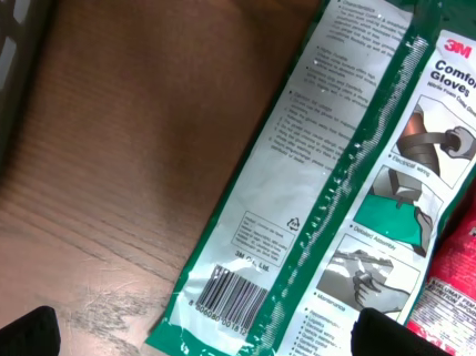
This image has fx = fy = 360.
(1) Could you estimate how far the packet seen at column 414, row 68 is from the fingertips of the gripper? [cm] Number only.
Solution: 20.9
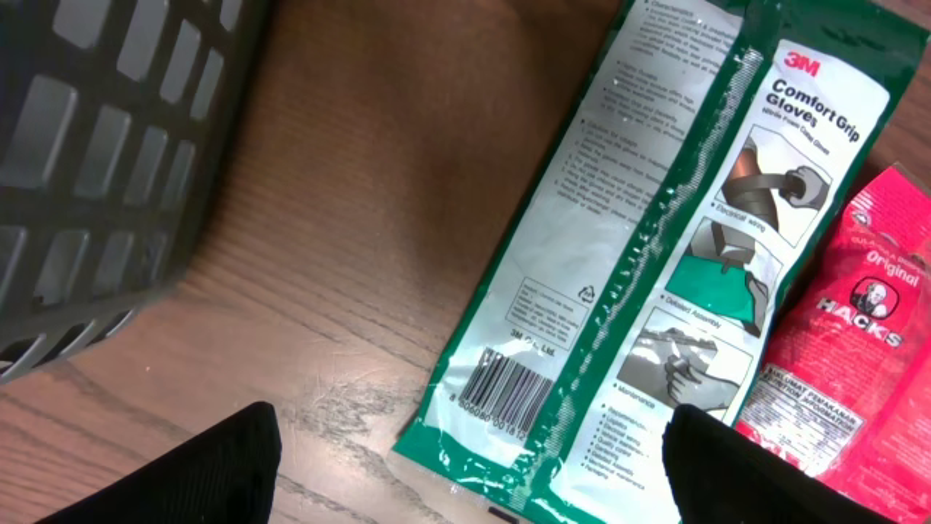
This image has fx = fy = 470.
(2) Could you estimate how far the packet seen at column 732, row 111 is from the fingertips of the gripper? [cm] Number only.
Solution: 20.0
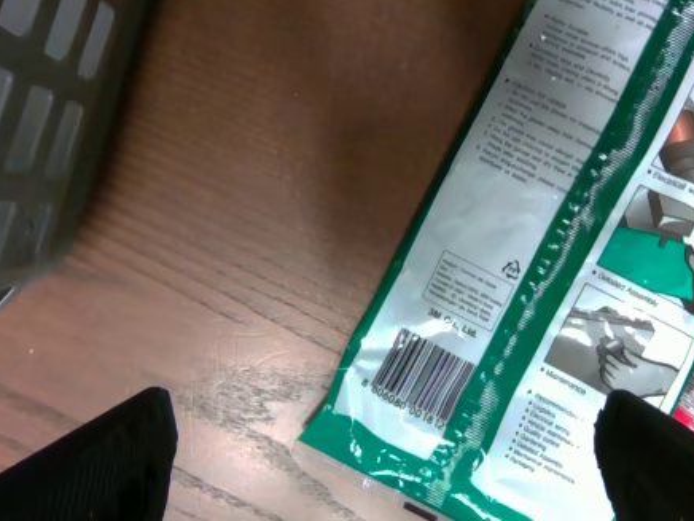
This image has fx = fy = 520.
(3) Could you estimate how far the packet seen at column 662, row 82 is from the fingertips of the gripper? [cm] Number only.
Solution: 19.5
